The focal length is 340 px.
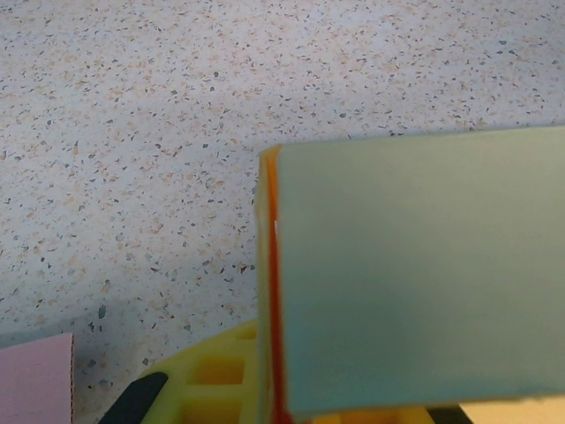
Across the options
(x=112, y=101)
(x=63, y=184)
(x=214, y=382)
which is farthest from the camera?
(x=112, y=101)

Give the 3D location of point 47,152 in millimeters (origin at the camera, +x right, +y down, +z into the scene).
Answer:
(-128, -32, 185)

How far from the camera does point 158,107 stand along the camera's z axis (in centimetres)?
19.4

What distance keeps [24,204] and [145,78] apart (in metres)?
0.096

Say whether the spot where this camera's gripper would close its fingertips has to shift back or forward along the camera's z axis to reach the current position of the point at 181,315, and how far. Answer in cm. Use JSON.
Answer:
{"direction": "forward", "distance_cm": 4.8}

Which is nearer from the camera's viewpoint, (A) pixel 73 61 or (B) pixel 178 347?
(B) pixel 178 347

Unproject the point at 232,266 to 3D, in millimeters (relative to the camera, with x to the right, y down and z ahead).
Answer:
(-22, 24, 149)

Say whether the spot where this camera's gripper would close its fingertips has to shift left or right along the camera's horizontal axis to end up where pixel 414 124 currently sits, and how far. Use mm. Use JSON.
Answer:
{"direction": "right", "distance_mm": 67}

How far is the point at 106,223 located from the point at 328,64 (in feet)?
0.490

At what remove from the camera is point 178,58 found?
211 millimetres

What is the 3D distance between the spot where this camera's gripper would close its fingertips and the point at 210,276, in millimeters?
64

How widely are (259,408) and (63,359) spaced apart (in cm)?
9.5

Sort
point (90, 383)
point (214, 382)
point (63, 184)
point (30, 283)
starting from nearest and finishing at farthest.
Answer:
point (214, 382)
point (90, 383)
point (30, 283)
point (63, 184)

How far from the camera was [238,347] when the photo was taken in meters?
0.072

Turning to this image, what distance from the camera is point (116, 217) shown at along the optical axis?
164 mm

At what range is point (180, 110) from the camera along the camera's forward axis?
19.2 centimetres

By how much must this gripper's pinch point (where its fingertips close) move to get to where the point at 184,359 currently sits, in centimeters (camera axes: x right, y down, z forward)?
(-2.0, -0.5, -2.6)

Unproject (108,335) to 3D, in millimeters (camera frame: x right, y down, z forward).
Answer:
(-71, 50, 139)

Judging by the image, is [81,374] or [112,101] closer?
[81,374]

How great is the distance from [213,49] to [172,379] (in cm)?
20.3

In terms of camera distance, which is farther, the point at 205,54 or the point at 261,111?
the point at 205,54

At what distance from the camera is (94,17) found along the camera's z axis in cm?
23.6

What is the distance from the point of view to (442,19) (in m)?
0.212

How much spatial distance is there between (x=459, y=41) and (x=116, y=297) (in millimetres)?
232

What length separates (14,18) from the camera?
0.789ft

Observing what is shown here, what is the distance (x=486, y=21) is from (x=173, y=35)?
19.7cm

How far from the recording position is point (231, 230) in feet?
0.514
